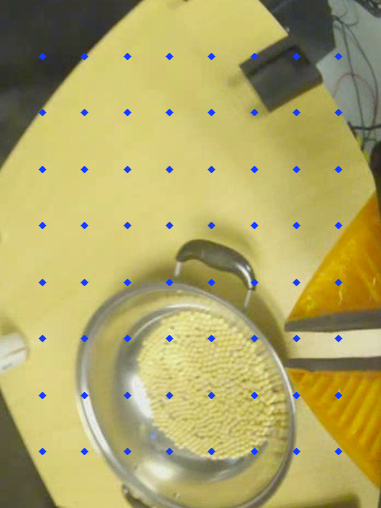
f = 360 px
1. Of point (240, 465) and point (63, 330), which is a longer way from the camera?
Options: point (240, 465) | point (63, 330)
point (63, 330)
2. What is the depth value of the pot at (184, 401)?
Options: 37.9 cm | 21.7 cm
37.9 cm
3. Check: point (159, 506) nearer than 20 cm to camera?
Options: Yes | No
No
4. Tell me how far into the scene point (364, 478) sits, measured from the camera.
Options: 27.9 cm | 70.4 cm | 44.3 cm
27.9 cm
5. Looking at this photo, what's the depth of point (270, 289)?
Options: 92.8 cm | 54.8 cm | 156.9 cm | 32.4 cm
32.4 cm
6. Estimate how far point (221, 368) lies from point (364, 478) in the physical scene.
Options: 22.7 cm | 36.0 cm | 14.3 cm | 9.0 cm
22.7 cm
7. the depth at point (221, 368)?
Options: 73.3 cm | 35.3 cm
35.3 cm
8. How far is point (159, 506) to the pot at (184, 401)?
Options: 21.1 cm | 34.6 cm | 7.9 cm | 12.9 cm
12.9 cm
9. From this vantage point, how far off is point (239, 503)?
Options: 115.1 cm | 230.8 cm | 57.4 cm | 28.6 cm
28.6 cm
